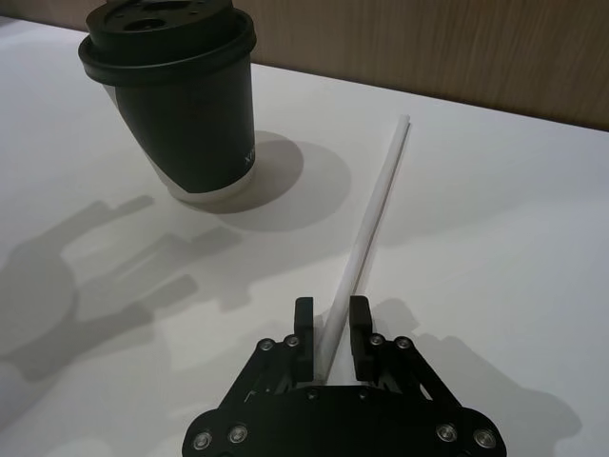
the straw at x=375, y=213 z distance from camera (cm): 22.9
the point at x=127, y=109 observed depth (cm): 18.4
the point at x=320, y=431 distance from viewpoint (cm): 11.0
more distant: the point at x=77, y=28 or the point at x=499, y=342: point at x=77, y=28
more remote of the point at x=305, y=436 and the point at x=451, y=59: point at x=451, y=59
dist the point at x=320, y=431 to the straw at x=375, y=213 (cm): 14.3
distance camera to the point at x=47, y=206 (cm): 25.5
